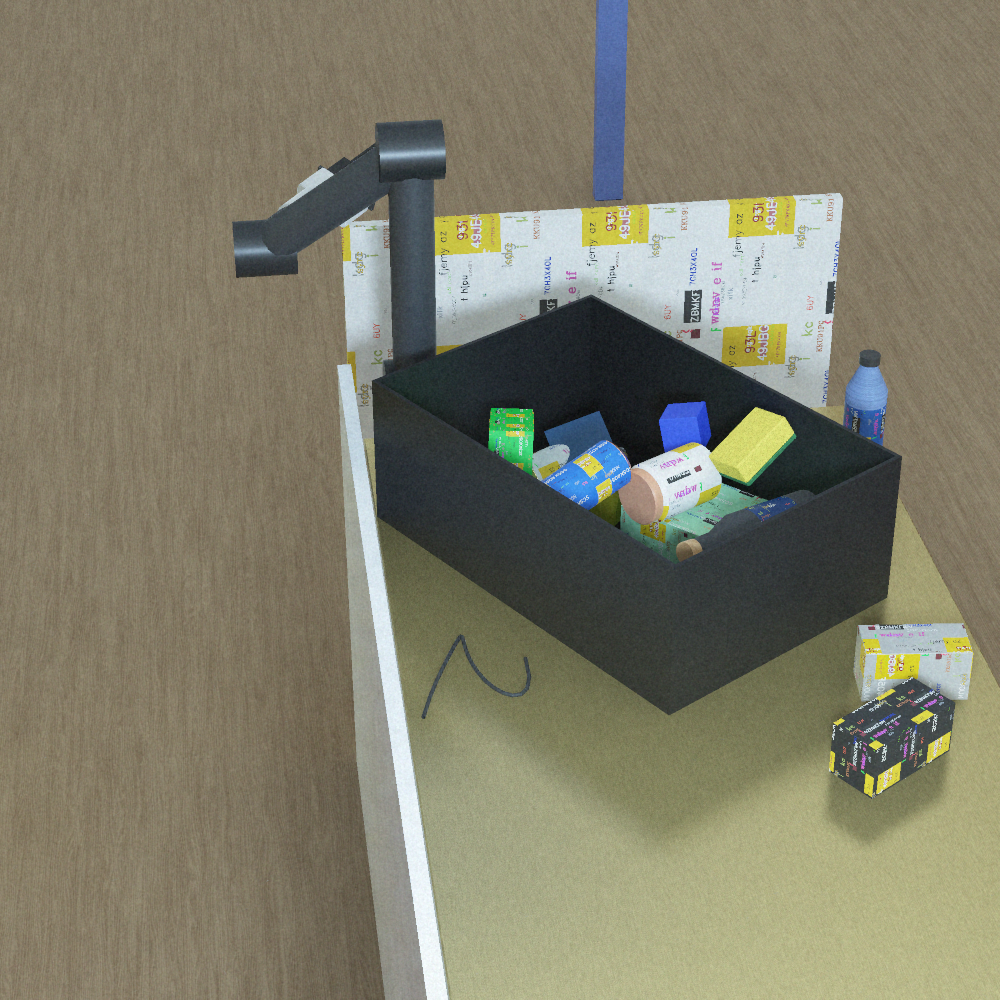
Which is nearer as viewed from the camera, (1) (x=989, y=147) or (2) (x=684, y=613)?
(2) (x=684, y=613)

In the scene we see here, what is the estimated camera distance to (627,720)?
279.6 centimetres

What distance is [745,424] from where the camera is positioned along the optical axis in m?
2.996

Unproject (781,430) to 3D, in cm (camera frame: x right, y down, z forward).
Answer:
(36.9, -9.1, 296.5)

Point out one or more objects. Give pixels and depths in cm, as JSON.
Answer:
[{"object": "bottle", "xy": [866, 398], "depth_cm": 321.2}, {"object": "sponge", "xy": [752, 446], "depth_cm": 295.4}]

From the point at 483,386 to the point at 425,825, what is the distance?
2.630 ft

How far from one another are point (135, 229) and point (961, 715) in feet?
10.364

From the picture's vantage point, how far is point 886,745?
263.5 cm

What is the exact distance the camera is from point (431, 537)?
122.02 inches

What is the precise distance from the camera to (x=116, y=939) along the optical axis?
11.043 ft

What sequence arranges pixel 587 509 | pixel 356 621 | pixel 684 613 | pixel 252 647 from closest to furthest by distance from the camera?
pixel 684 613 → pixel 587 509 → pixel 356 621 → pixel 252 647

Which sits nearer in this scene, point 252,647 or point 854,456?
point 854,456

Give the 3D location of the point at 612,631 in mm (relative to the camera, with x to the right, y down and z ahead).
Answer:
(141, 165, 2836)

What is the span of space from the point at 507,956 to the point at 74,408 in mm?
2536

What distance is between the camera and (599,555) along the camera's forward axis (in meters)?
2.801

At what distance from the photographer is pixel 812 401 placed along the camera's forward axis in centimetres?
364.8

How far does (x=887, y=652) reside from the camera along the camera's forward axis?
2.790 metres

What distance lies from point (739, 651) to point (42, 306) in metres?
2.704
